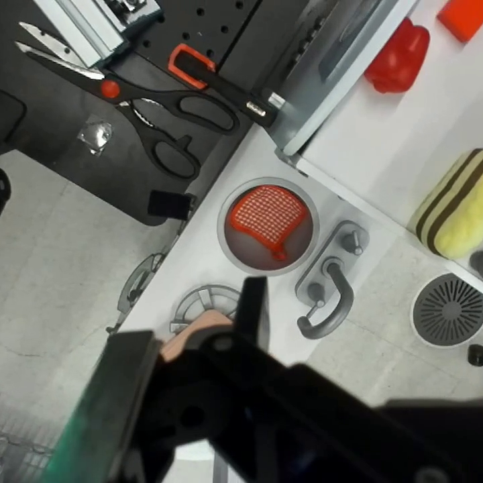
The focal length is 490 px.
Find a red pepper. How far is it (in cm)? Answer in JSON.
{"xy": [399, 56], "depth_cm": 33.9}
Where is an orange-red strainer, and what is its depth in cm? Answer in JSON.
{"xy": [267, 214], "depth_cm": 80.9}
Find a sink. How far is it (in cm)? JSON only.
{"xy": [247, 251], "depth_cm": 81.4}
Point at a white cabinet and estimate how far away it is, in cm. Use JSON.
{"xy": [470, 88], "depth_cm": 39.0}
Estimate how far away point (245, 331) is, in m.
0.122
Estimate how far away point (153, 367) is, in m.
0.106
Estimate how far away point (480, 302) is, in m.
1.398
